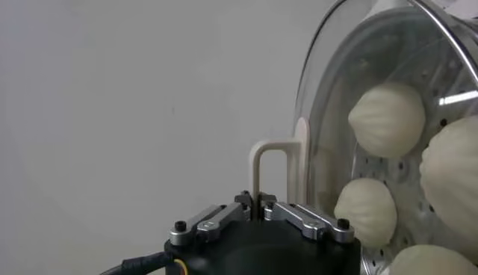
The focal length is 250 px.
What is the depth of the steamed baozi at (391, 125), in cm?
23.6
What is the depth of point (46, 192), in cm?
50.0
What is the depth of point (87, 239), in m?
0.498
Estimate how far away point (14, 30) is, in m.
0.535
